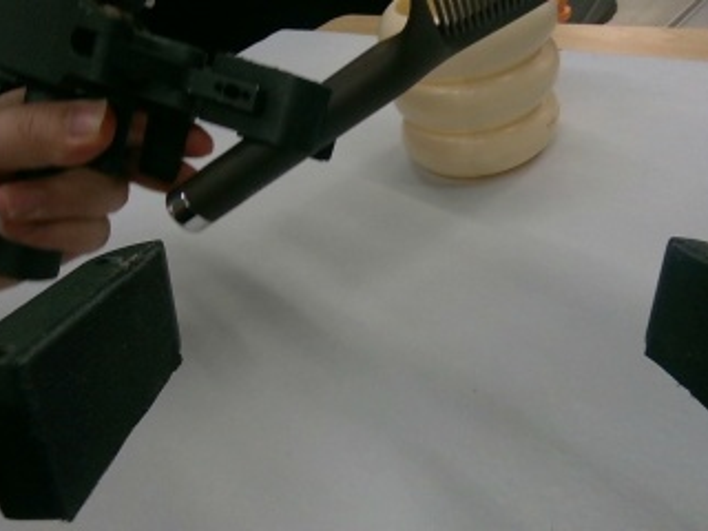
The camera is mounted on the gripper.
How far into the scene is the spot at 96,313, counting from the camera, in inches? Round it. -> From the lens, the spot at 96,313 is about 3 inches away.
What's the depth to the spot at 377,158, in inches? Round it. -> The range from the camera to the spot at 377,158 is 14 inches.
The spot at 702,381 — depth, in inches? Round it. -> The scene depth at the spot at 702,381 is 3 inches.
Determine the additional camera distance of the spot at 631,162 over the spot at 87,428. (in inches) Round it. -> The spot at 631,162 is more remote from the camera than the spot at 87,428 by 8 inches.
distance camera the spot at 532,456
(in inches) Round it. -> The photo places the spot at 532,456 at a depth of 7 inches.
